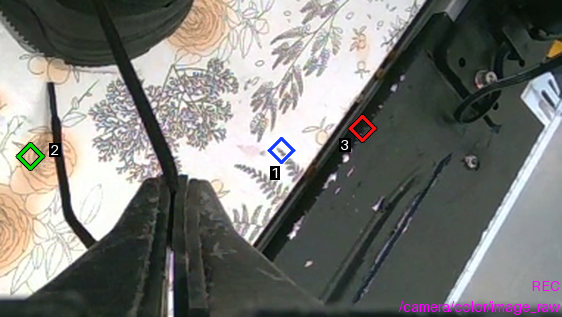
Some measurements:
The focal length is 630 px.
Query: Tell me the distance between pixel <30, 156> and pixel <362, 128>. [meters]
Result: Roughly 0.197m
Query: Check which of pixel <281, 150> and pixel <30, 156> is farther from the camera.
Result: Pixel <281, 150>
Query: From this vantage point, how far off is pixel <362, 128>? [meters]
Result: Roughly 0.390m
